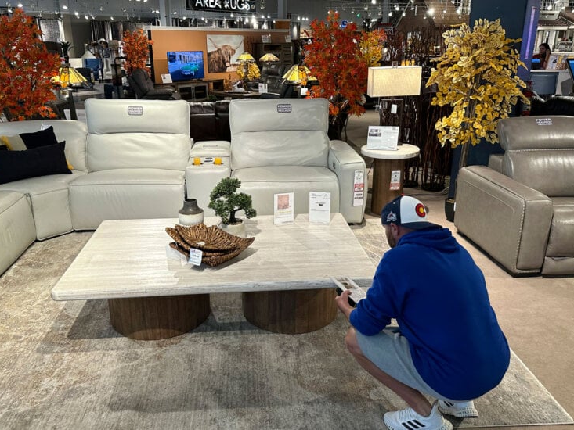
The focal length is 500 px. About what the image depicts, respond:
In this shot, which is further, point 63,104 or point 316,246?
point 63,104

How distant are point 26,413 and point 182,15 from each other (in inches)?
632

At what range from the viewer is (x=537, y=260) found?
10.3ft

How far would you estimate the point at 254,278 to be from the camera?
89.1 inches

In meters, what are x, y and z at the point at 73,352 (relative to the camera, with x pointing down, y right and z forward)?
(0.68, -1.05, 2.44)

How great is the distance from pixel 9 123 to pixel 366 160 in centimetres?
411

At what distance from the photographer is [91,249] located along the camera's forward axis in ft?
8.57

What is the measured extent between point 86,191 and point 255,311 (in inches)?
75.2

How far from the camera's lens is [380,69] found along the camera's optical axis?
414 cm

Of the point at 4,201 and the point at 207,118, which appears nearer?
the point at 4,201

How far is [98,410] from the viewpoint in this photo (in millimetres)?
2041

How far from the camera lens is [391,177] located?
425 centimetres

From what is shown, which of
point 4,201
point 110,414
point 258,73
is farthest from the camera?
point 258,73

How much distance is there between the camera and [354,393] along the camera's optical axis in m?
2.15

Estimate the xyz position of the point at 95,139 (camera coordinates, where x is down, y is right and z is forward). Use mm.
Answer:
(-643, -1633, 4221)

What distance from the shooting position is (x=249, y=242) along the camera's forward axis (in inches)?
99.6

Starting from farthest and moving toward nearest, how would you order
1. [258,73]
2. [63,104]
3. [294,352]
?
[258,73]
[63,104]
[294,352]

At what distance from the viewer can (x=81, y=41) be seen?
17001mm

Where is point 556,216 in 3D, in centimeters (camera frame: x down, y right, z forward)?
(1, 163, 305)

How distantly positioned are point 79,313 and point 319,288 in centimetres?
140

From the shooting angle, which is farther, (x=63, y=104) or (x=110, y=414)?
(x=63, y=104)

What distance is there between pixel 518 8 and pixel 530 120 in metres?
0.99

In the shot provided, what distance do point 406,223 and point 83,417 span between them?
4.88 ft
